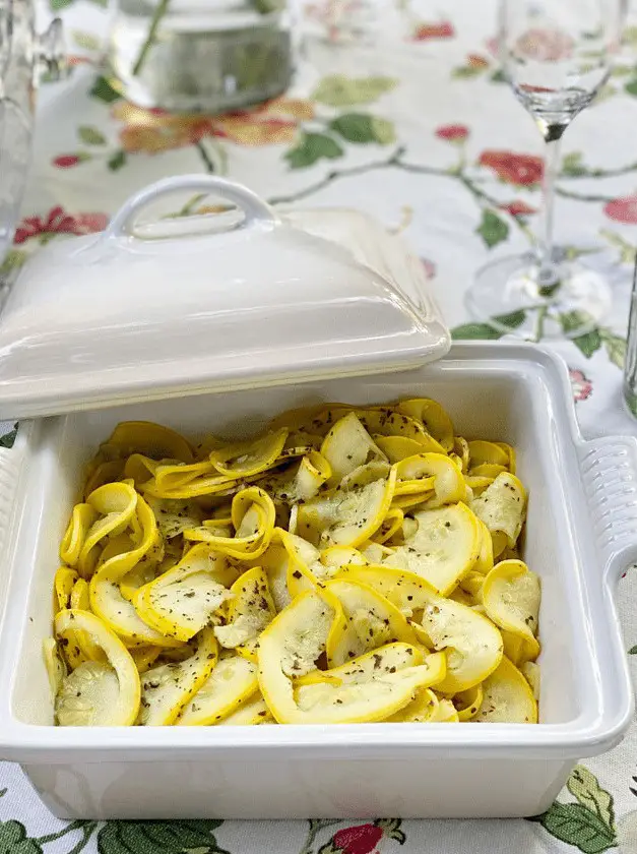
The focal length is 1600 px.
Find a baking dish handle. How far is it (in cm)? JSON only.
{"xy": [191, 185], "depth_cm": 73.1}
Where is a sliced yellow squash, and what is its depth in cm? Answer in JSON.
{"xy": [98, 678], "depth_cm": 66.1}
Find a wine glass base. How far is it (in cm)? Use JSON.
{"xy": [536, 300], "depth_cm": 87.7}
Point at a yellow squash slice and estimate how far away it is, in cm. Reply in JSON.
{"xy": [368, 686], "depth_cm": 63.4}
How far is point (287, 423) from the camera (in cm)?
75.2
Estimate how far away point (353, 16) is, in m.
1.142
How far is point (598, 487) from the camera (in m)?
0.663
